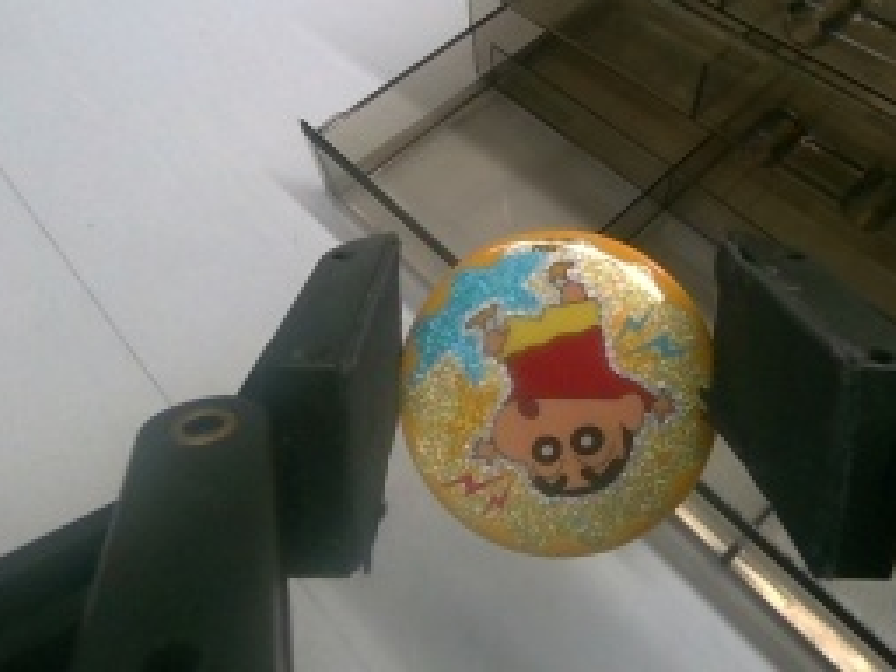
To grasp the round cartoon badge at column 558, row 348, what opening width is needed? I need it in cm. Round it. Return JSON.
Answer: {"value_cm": 3}
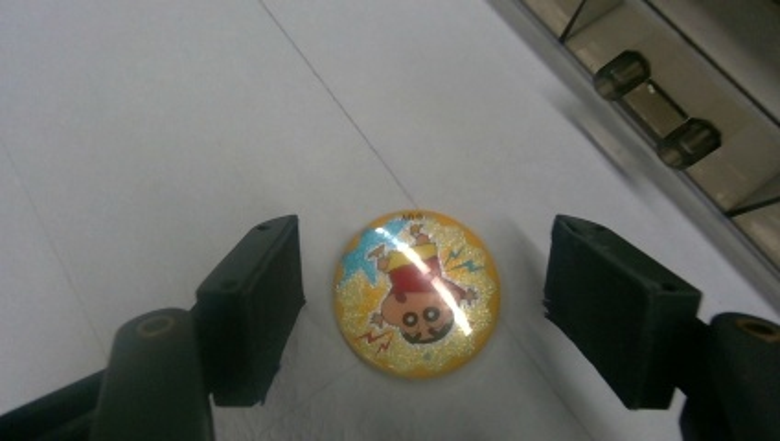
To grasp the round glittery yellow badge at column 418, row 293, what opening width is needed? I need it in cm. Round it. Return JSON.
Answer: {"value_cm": 4}
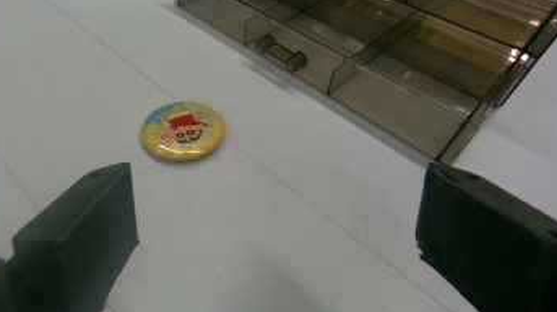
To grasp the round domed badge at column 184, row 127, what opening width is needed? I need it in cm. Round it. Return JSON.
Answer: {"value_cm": 4}
